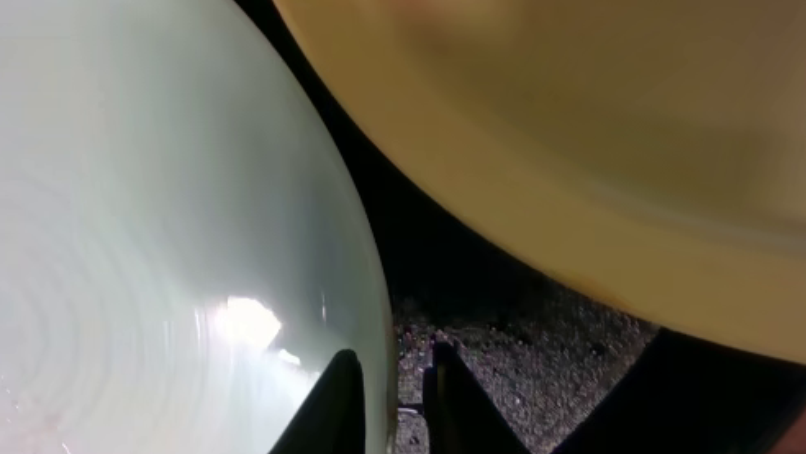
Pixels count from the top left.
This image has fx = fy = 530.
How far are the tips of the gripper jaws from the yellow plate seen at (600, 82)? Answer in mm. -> 66 mm.
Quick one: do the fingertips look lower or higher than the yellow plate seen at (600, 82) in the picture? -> Lower.
